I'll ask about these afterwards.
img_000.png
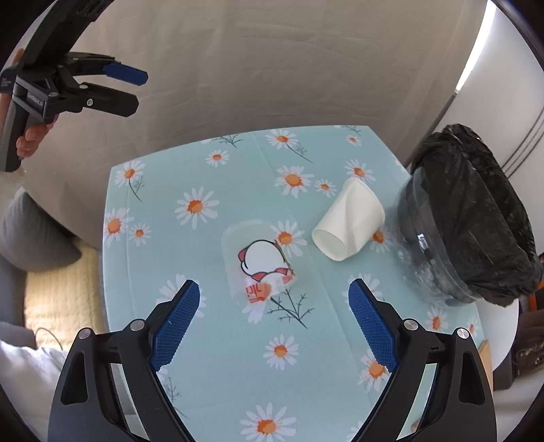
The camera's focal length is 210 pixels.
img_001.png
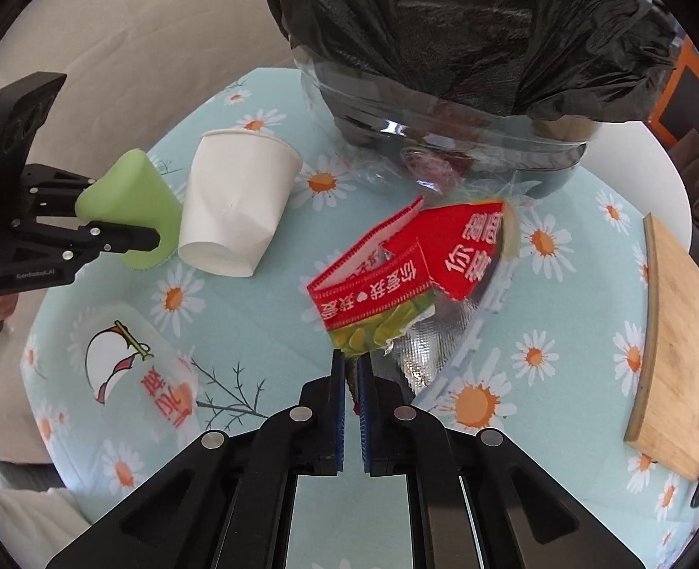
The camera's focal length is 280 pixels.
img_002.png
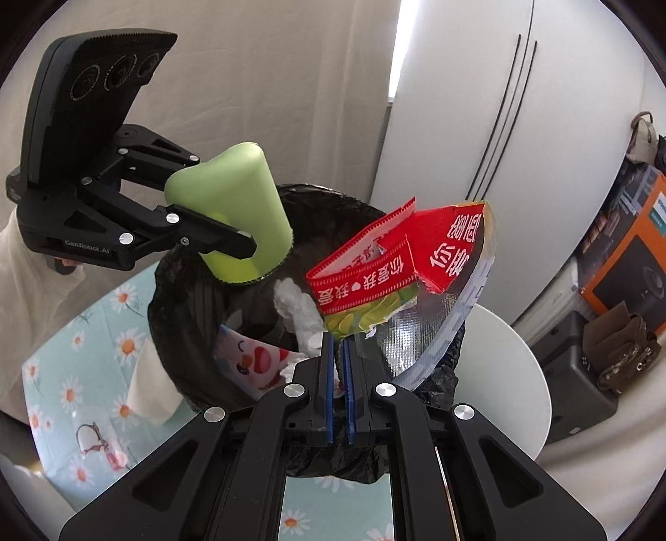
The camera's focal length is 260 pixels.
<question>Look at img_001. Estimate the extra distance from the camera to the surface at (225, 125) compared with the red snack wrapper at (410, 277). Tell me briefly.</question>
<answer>Approximately 14.5cm.</answer>
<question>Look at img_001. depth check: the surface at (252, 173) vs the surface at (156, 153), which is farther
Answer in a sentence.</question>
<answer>The surface at (156, 153) is farther.</answer>
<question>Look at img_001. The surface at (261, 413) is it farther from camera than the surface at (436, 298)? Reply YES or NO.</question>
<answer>YES</answer>
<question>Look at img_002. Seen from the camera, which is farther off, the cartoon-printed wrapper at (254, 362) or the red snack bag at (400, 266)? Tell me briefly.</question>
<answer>Looks like the cartoon-printed wrapper.</answer>
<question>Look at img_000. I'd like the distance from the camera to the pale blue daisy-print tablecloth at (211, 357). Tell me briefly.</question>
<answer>19.4cm or so.</answer>
